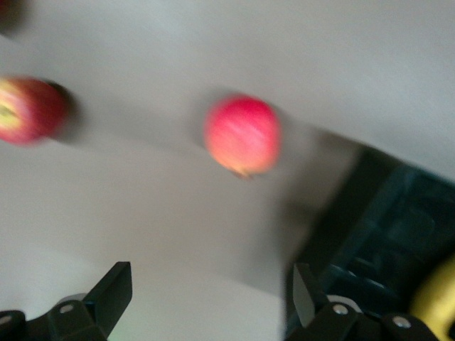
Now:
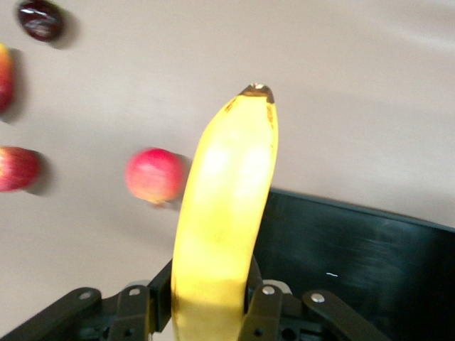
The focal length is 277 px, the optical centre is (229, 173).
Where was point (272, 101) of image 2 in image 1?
moved
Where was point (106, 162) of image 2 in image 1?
[160, 104]
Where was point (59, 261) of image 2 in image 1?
[101, 220]
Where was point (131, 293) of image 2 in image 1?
on the gripper
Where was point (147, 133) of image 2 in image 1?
[221, 67]
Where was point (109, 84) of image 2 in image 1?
out of view
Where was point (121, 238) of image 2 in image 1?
[178, 199]
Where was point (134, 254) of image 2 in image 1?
[195, 218]
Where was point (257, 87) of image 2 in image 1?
moved
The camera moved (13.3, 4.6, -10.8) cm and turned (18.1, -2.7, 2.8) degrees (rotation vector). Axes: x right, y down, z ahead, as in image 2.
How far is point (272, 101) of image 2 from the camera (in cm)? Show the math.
Match in image 1: it moved, so can't triangulate
Depth by eye ≈ 11.6 cm
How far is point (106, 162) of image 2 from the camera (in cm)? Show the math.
Match in image 1: (160, 104)
Lens distortion: small
With the camera's turn undone = (160, 104) rotated by (-18.1, 2.7, -2.8) degrees = (174, 196)
Parallax in x = 174 - 106 = 68 px
Pixels from centre = 174 - 229 = -55 px
Depth = (focal length * move right - pixels from centre * move ahead) / parallax = (277 * 13.3 - (-55) * (-10.8)) / 68 = (3684.1 - 594) / 68 = 3090.1 / 68 = 45.4 cm
